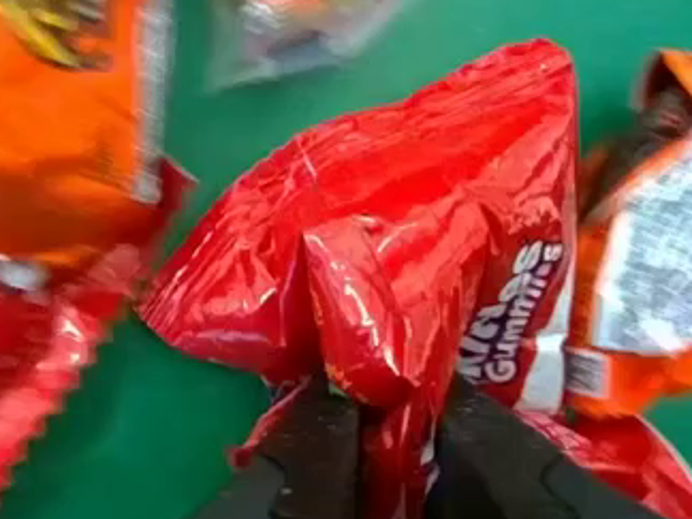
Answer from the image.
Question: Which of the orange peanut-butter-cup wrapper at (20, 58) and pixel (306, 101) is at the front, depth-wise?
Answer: The orange peanut-butter-cup wrapper at (20, 58).

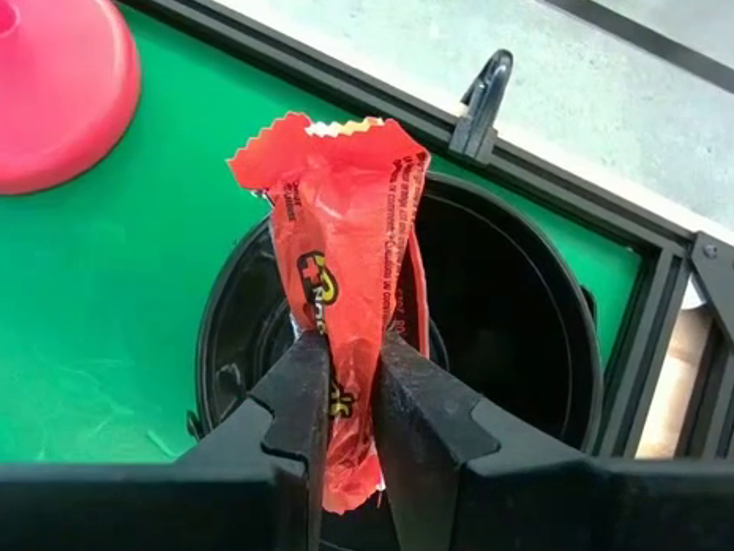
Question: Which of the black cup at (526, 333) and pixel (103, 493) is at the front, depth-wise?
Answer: Pixel (103, 493).

